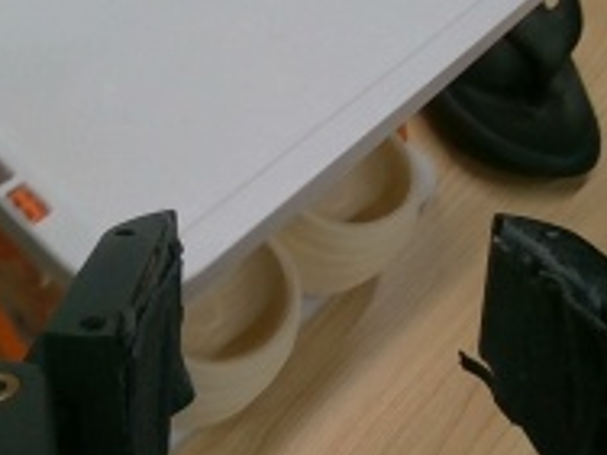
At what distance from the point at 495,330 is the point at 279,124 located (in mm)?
89

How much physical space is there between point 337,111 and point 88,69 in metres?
0.06

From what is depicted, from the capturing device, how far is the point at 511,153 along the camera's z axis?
0.40 meters

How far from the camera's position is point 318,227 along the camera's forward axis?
29.3cm

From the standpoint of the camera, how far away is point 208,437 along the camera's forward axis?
0.972 ft

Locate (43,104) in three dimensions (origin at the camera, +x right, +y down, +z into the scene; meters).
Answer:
(-0.061, -0.029, 0.161)

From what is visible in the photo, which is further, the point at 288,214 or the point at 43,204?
the point at 288,214

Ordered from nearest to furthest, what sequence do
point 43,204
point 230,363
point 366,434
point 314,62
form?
point 43,204 < point 314,62 < point 230,363 < point 366,434

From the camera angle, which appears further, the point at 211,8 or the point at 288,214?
the point at 211,8

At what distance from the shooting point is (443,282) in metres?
0.37

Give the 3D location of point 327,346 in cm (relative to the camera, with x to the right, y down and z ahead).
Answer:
(1.1, 5.7, 33.4)

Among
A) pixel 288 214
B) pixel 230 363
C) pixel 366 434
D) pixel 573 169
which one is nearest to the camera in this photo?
pixel 288 214

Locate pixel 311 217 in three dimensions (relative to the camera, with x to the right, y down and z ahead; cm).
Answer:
(0.3, -0.4, 29.3)

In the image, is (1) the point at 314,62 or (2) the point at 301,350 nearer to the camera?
(1) the point at 314,62

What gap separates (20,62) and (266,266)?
0.449ft

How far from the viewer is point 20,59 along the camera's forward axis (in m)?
0.17

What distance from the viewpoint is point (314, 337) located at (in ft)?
1.10

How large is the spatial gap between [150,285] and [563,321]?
50 millimetres

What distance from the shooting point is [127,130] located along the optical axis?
164mm

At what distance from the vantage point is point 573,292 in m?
0.09

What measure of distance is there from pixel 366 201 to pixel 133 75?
16.5cm

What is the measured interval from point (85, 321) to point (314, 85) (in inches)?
4.85

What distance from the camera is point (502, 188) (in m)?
0.42
